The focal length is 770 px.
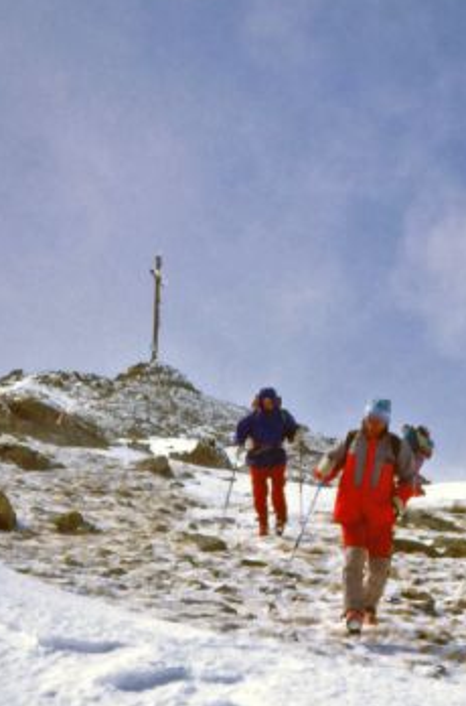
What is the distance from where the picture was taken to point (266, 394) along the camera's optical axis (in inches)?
451

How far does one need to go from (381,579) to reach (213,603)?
157 cm

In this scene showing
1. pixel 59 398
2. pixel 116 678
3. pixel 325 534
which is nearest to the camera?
pixel 116 678

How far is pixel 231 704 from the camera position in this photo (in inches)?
153

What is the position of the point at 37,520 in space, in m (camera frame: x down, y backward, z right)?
(2.27, -10.19, -2.59)

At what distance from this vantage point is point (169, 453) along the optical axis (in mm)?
22852

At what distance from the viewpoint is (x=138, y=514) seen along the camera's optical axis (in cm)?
1193

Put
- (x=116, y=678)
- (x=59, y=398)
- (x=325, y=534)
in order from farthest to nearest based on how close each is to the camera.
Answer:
1. (x=59, y=398)
2. (x=325, y=534)
3. (x=116, y=678)

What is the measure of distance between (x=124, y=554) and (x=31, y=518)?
88.5 inches

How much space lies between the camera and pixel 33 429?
77.5 feet

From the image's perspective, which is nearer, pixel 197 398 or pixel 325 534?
pixel 325 534

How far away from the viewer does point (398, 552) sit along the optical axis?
9457 millimetres

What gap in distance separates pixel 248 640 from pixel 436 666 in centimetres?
138

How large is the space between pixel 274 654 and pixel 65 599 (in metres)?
1.92

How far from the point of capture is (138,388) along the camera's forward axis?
4046 cm

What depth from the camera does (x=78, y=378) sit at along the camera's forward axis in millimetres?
40111

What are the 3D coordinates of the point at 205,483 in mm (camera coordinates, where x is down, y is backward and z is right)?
(3021, -17166, -608)

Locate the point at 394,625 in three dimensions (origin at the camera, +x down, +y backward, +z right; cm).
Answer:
(234, -619, 138)

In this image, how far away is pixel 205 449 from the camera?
22.4 metres

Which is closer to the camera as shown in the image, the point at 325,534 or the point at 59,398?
the point at 325,534

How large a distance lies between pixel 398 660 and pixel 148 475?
11.9m

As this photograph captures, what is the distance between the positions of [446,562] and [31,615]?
213 inches
